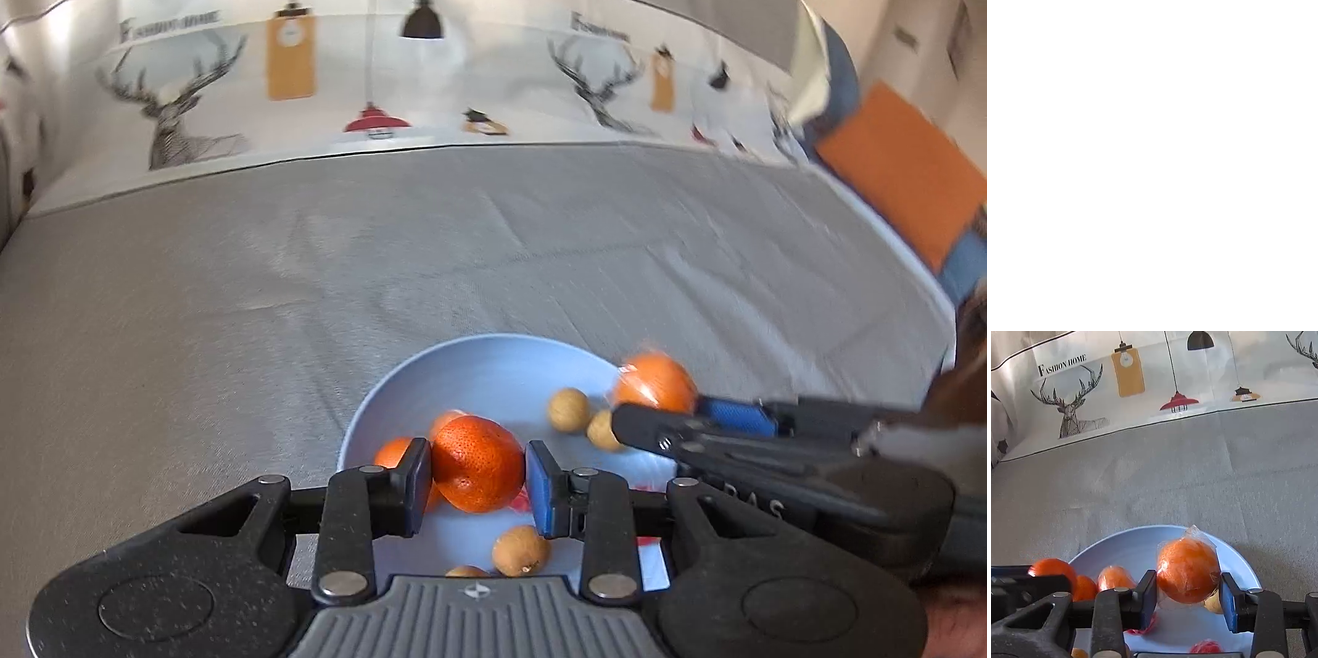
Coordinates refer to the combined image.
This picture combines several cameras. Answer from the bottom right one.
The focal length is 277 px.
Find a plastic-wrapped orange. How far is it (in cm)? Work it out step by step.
Location: (1188, 572)
Endpoints: (1160, 590), (1215, 550)
Apparent size = sqrt((1215 - 1160)^2 + (590 - 550)^2) = 68 px
Real size: about 3.4 cm
Distance = focal length * real size / apparent size = 277 * 3.4 / 68 = 13.8 cm
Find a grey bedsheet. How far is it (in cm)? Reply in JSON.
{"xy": [1302, 487], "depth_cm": 31.5}
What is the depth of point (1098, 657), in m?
0.06
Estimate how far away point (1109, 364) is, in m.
0.54
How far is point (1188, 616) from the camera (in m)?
0.22
